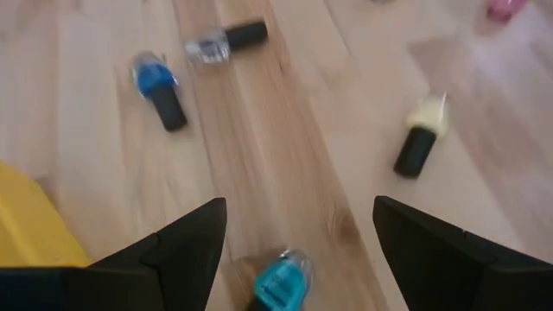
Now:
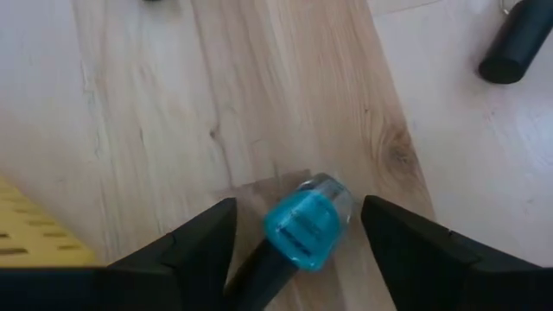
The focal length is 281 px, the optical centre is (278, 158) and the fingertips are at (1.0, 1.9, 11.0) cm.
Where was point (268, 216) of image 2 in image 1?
[256, 279]
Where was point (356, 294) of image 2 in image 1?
out of view
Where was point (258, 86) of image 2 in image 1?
[248, 187]
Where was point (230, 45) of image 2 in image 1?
[228, 159]
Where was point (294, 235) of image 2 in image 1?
[274, 292]
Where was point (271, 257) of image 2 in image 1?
[260, 309]
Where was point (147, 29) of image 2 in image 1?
[170, 151]
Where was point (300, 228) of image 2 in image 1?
[278, 287]
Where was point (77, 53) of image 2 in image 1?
[123, 170]
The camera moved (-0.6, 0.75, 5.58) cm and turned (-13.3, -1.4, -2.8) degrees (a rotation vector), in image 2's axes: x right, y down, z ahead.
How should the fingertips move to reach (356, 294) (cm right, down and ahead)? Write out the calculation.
Same point in image 1: out of view, so can't triangulate
Depth ≈ 10.6 cm
Right of the camera = (x - centre x) * depth / focal length = (356 - 278) * 10.6 / 281 = 2.9 cm
Down from the camera = (y - centre y) * depth / focal length = (294 - 158) * 10.6 / 281 = 5.1 cm
From the fingertips = (right, down, depth) - fingertips = (2.9, 5.1, 10.6) - (1.0, 1.9, 11.0) = (1.9, 3.2, -0.4) cm
Between the fingers? no
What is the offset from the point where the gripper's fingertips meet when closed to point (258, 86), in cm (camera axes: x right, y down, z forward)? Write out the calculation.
Same point in image 1: (248, 187)
Lens distortion: small
Without the rotation = (248, 187) rotated by (13.3, 1.4, 2.8) degrees = (255, 120)
Disparity in y = 120 - 86 = 34 px
Pixels from centre = 120 - 158 = -38 px
Depth = (focal length * move down - pixels from centre * move ahead) / disparity = (281 * 0.75 - (-38) * 5.58) / 34 = (210.75 - (-212.04)) / 34 = 422.79 / 34 = 12.4 cm
Right of the camera = (x - centre x) * depth / focal length = (258 - 278) * 12.4 / 281 = -0.9 cm
Down from the camera = (y - centre y) * depth / focal length = (86 - 158) * 12.4 / 281 = -3.2 cm
From the fingertips = (right, down, depth) - fingertips = (-0.9, -3.2, 12.4) - (1.0, 1.9, 11.0) = (-1.9, -5.1, 1.4) cm
Between the fingers? no
